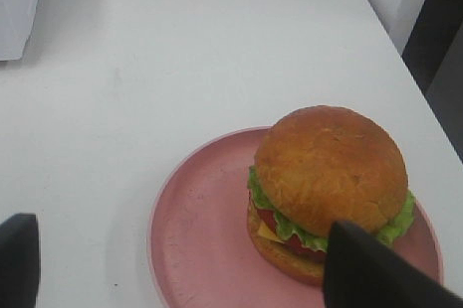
Q: quick check: the pink round dish at 197,261 left or right of the tool tip
A: right
Q: Compute the distance along the gripper's forward axis from the finger tips to the burger at 328,193. Measure in inches.
A: 6.7 in
Q: Which way, and how far, should the hand shift sideways to be centered on the burger at 328,193 in inches?
A: right: 3.5 in
